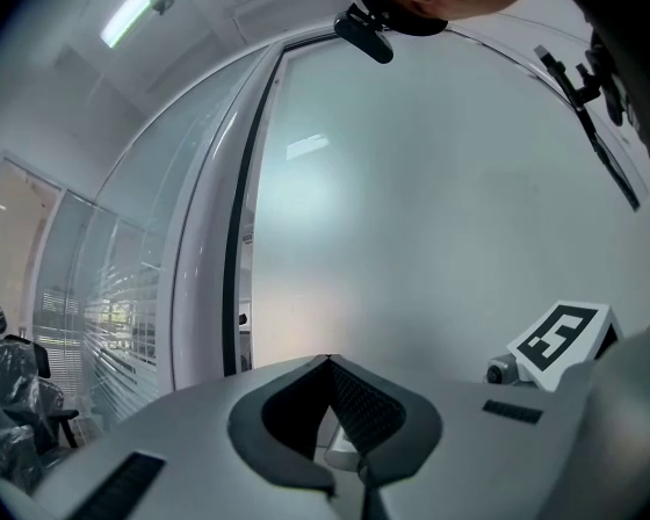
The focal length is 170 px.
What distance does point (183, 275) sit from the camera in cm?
15.0

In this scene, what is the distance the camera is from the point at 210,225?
17.4 cm

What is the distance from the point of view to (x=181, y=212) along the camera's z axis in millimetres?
174

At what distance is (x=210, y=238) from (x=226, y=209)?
0.044 metres

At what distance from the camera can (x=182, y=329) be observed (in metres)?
0.134

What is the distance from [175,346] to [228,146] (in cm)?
26.3

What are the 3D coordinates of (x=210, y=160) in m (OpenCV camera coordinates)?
(-0.155, -0.136, 0.200)

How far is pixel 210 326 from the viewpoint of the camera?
0.147 meters

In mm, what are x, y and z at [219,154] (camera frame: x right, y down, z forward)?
(-146, -148, 207)

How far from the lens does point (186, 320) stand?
0.137 m

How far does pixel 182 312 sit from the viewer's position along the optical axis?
0.456 ft

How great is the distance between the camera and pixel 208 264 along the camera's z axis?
16.3 cm

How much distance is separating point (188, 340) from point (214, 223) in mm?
124

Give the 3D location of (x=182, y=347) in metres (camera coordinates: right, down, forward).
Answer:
(-0.135, 0.081, 0.129)

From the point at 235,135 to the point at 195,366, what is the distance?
0.313 m

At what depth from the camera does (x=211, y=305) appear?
15.4cm

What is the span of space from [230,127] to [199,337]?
0.306 meters

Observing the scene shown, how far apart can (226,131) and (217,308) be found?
264 millimetres
